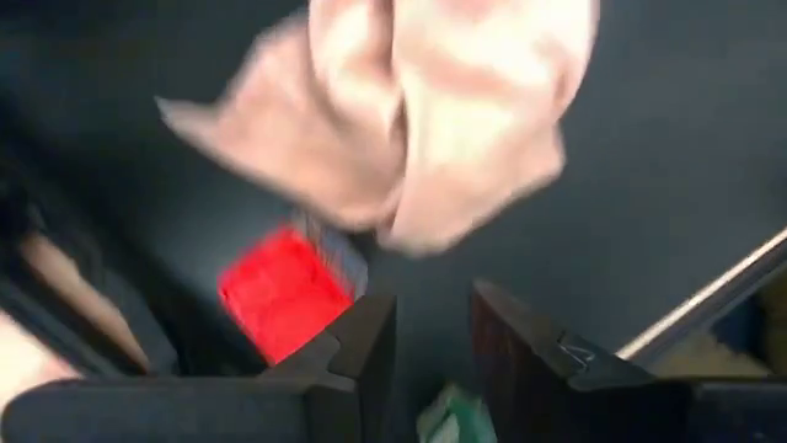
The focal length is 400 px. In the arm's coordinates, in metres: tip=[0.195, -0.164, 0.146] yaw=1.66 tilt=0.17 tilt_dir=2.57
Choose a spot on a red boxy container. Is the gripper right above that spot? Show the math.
Red boxy container: pixel (282, 293)
Where the gripper would land: (394, 214)
Error right in the image ≈ -0.056 m
Error up in the image ≈ -0.027 m
Image right, in the arm's axes = (cos(yaw), sin(yaw)) = (cos(1.66), sin(1.66)) = (-0.089, 0.996)
Image up, in the arm's axes = (-sin(yaw), cos(yaw)) = (-0.996, -0.089)
Move = error right × image right + error up × image up = -0.056 × (-0.089, 0.996) + (-0.027) × (-0.996, -0.089) = (0.032, -0.053) m
New position = tip + move = (0.195, -0.164) + (0.032, -0.053) = (0.227, -0.217) m
Distance to move = √(0.032² + (-0.053)²) = 0.062 m
Lined up (within 0.02 m)? 0.062 ≥ 0.02, so no
